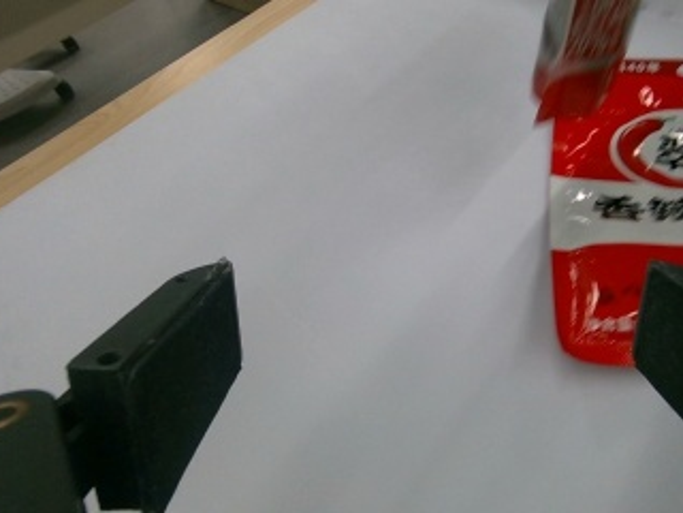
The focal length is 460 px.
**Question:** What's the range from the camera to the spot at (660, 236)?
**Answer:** 0.211 m

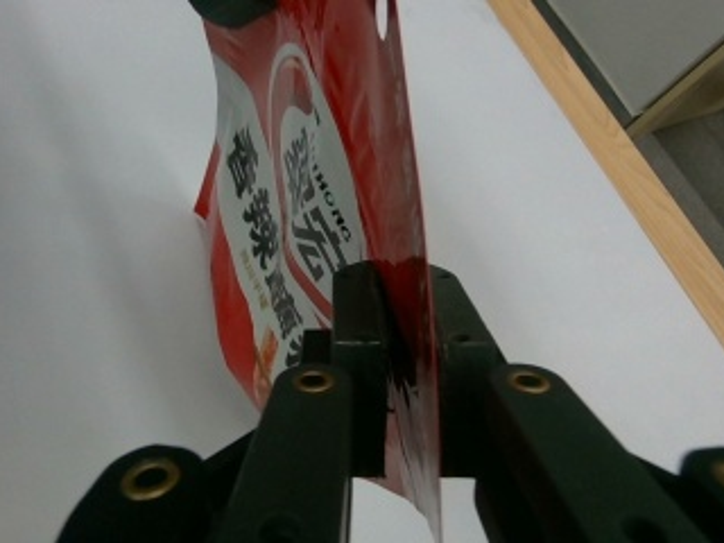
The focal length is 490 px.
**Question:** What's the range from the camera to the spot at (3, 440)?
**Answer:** 0.212 m

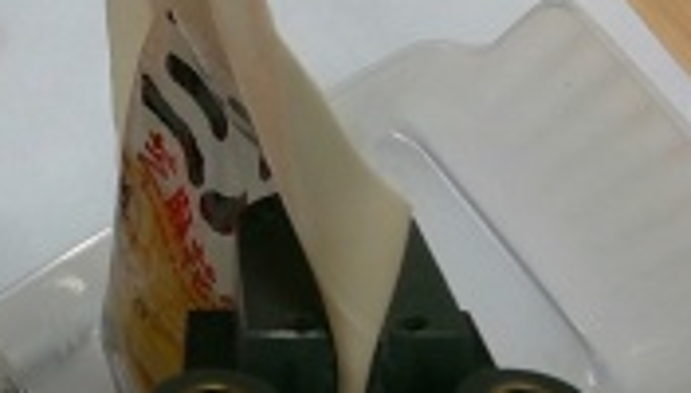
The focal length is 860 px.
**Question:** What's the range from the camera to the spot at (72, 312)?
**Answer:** 0.271 m

